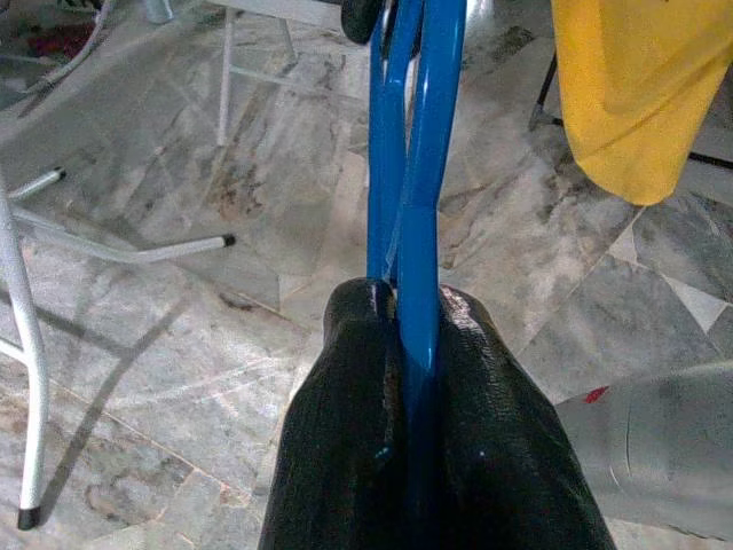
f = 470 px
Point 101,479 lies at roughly 0.750 metres from the camera.
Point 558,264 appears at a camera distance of 1.023 metres.
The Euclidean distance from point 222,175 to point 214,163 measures 0.049 metres.
